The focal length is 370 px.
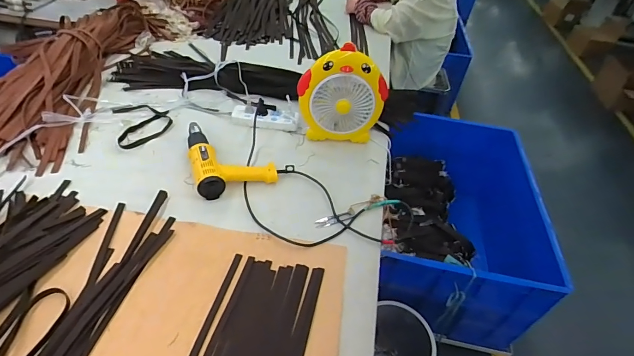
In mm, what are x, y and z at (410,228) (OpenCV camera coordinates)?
(373, 199, 1454)

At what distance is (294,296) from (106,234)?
1.430 feet

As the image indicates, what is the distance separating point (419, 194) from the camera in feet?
5.258

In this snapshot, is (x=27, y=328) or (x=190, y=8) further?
(x=190, y=8)

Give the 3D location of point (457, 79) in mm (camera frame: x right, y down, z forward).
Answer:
(888, -625, 2321)

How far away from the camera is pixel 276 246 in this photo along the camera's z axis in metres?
0.824

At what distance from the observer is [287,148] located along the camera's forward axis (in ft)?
3.501

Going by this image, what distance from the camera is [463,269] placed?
1.099 m

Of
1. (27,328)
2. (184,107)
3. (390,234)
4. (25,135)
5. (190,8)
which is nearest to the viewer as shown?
(27,328)

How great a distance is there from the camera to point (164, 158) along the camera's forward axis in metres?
0.992

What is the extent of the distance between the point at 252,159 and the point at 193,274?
365 millimetres

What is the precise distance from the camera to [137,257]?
776 mm

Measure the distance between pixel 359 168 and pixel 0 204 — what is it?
0.854 metres

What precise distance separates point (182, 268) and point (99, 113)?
2.008 feet

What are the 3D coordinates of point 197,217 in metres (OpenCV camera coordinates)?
(-0.282, 0.093, 0.864)

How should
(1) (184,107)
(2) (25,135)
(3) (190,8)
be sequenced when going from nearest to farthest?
(2) (25,135)
(1) (184,107)
(3) (190,8)

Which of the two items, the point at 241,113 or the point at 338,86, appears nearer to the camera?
the point at 338,86

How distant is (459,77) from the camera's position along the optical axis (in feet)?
7.584

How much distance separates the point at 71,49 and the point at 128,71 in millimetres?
169

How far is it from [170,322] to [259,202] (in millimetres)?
328

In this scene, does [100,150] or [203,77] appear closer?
[100,150]

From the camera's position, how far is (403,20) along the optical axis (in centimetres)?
164.3

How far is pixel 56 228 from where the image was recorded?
786mm
